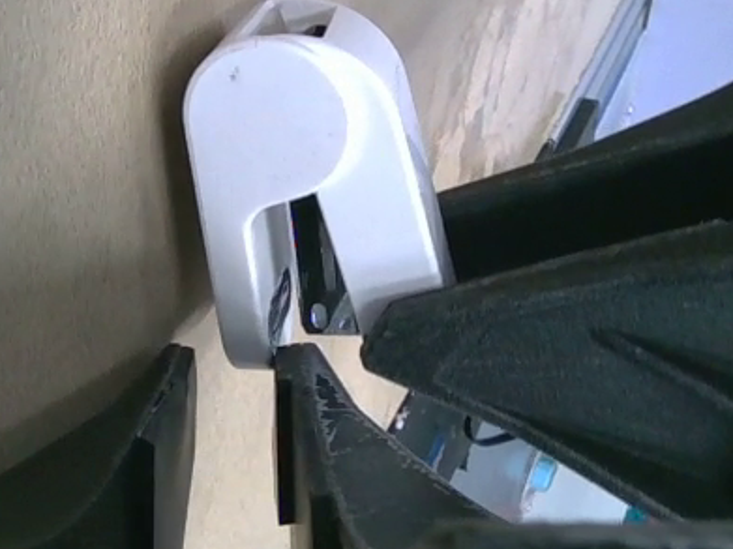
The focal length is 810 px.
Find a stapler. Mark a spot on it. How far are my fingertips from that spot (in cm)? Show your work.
Where the fingertips would meet: pixel (245, 361), depth: about 14.8 cm
Stapler: pixel (306, 143), depth: about 12.0 cm
Ahead = object depth - fingertip depth = 12.0 - 14.8 = -2.8 cm
Right of the fingertips: about 1.1 cm
Down from the fingertips: about -3.7 cm
Distance = sqrt(ahead^2 + right^2 + down^2) = sqrt((-2.8)^2 + 1.1^2 + (-3.7)^2) = 4.8 cm
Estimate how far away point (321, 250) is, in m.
0.142
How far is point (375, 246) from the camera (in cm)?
12.8
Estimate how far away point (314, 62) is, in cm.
11.4
